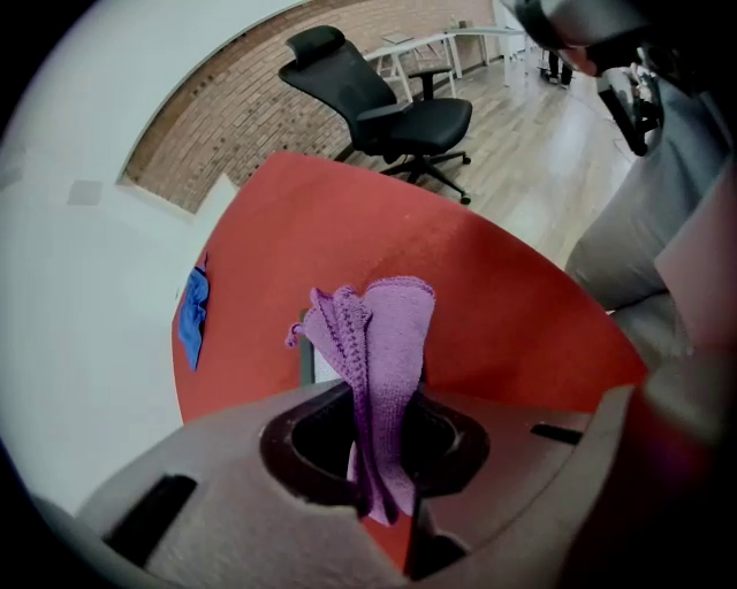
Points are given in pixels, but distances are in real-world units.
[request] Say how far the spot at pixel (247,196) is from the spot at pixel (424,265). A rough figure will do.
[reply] 53cm
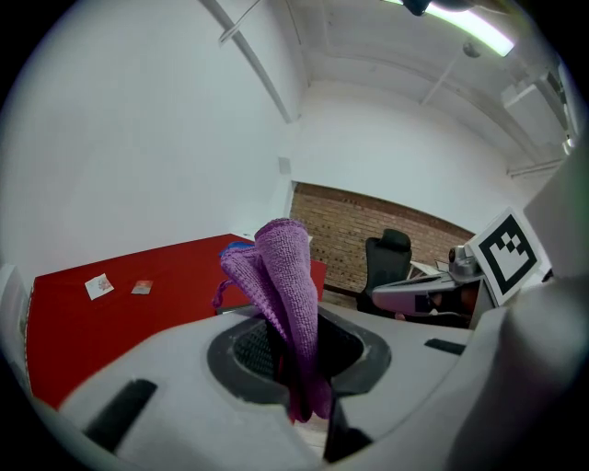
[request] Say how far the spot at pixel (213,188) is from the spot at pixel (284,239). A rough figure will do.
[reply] 98cm
